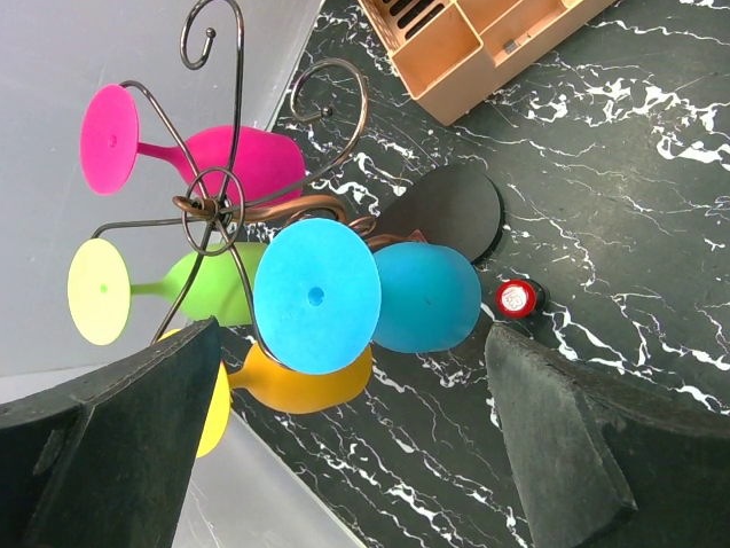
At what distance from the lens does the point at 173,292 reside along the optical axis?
14.33 inches

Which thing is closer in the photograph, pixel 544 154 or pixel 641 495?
pixel 641 495

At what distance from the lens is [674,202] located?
42.3 centimetres

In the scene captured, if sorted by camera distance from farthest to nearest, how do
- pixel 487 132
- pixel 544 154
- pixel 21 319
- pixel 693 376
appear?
pixel 21 319
pixel 487 132
pixel 544 154
pixel 693 376

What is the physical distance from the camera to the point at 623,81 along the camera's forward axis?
1.470ft

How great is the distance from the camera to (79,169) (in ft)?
1.810

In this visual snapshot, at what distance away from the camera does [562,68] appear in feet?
1.571

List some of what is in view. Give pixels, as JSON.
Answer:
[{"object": "wine glass rack", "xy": [216, 208]}]

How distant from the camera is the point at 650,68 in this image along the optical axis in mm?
438

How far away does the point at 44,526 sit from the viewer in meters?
0.068

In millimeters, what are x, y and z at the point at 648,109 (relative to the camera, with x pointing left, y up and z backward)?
(-274, 159, -437)

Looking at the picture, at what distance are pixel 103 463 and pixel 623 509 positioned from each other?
90 mm

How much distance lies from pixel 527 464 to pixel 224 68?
25.78 inches

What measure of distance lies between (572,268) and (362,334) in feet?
1.121

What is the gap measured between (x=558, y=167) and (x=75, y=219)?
0.594 metres

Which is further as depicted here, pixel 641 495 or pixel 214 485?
pixel 214 485

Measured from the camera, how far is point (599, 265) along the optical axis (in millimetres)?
452

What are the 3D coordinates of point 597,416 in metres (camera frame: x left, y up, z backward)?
(-0.041, -0.025, -0.080)
